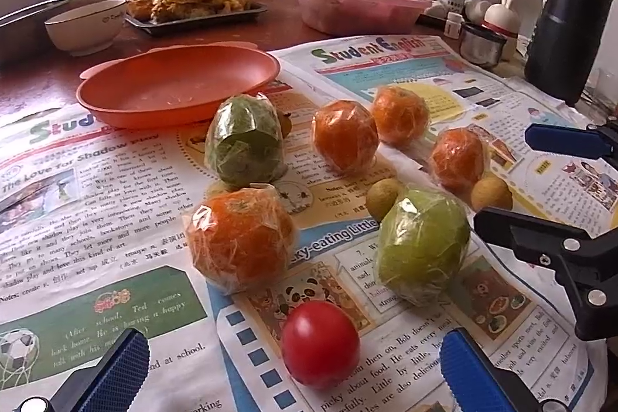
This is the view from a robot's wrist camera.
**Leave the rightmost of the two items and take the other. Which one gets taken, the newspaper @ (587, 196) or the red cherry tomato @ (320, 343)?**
The red cherry tomato.

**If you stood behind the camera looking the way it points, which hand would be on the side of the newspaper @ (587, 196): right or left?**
Right.

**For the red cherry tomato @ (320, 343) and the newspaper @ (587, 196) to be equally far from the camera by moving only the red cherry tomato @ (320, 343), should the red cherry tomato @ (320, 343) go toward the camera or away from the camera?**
Away from the camera.

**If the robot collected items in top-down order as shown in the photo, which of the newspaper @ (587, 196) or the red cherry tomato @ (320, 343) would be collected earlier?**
The newspaper.

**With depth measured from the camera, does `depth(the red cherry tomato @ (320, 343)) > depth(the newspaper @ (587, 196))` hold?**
No.

